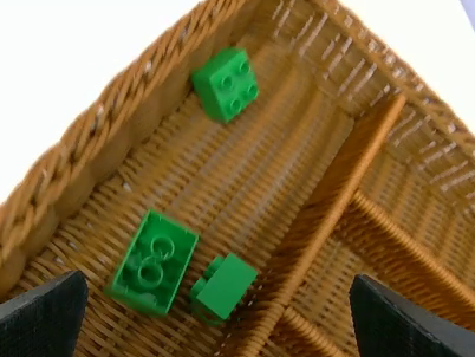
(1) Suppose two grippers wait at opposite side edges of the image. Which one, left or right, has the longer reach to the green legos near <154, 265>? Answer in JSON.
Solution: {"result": "right"}
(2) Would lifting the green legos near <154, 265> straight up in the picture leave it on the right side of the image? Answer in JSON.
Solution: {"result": "no"}
